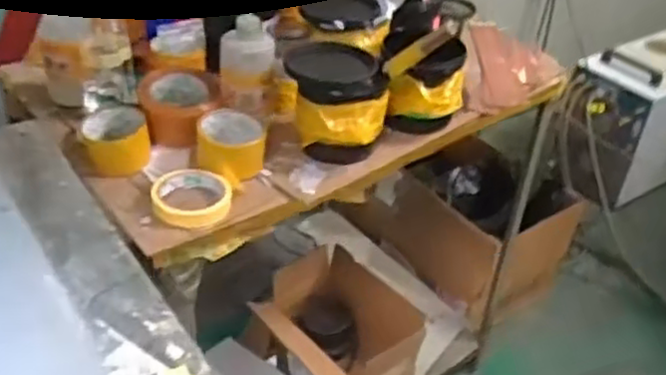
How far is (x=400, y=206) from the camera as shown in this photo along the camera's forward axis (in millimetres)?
1931

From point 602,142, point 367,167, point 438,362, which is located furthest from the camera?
point 602,142

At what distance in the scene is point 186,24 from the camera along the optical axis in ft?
3.620

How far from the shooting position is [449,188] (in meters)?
2.034

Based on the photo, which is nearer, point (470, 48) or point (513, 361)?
point (470, 48)

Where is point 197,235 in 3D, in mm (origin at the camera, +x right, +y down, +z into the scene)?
(-160, 57, 839)

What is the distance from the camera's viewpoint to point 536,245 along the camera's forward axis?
189.5 centimetres

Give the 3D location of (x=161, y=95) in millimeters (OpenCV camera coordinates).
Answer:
(-237, -127, 978)

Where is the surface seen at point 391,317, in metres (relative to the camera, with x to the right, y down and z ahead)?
(0.117, 0.260, 1.416)

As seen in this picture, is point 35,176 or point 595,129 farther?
point 595,129

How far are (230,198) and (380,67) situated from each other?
10.24 inches

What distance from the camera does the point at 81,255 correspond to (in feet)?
2.483

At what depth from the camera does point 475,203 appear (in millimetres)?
2051

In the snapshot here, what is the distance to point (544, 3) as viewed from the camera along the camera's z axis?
2.392 m

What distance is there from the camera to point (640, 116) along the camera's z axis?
6.873 ft

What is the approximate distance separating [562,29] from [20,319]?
214.8 cm

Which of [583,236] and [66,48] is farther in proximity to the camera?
[583,236]

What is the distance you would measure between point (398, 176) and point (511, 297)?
44.4 cm

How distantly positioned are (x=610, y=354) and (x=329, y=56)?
1.182m

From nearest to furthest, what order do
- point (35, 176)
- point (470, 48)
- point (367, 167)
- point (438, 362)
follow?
point (35, 176), point (367, 167), point (470, 48), point (438, 362)

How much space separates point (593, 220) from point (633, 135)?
11.15 inches

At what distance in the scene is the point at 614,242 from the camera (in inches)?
82.33

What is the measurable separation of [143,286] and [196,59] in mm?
495
